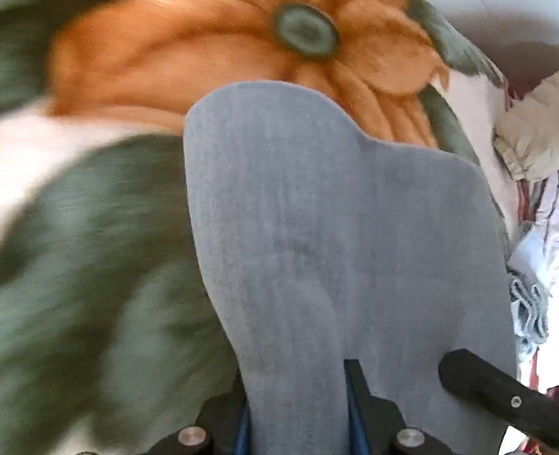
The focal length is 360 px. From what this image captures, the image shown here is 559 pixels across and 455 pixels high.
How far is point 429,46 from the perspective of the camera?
0.424m

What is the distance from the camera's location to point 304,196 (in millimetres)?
106

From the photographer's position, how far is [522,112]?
0.500 meters

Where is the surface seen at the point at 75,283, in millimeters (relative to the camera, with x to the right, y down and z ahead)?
(-97, 24, 151)

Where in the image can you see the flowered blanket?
(18, 203)

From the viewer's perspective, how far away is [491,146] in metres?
0.523

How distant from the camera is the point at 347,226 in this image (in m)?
0.119

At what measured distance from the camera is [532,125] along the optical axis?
0.481 meters

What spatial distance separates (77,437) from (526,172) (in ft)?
2.183

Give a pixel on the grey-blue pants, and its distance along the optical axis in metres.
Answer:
(341, 239), 0.113 metres

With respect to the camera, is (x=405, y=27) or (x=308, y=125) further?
(x=405, y=27)

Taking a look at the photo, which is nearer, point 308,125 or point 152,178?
point 308,125

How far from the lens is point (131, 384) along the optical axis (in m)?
0.152

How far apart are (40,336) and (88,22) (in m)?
0.203

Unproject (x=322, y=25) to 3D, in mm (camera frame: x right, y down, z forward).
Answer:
(41, -206, 326)

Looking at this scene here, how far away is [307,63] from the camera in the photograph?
12.24 inches

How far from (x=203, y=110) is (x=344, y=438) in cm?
10.4

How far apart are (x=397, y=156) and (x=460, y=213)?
0.038 m

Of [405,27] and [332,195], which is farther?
[405,27]
